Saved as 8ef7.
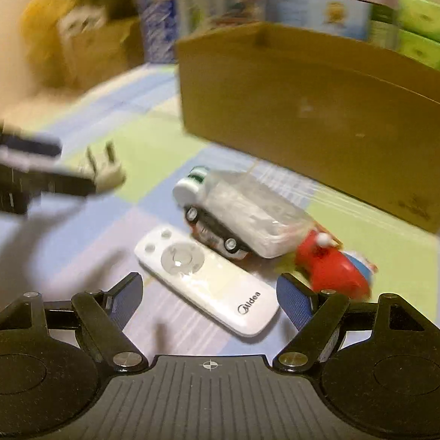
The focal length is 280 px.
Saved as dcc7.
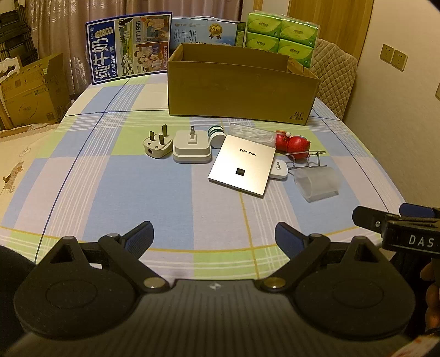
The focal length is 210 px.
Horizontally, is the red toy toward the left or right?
right
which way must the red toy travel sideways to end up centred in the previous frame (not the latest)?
left
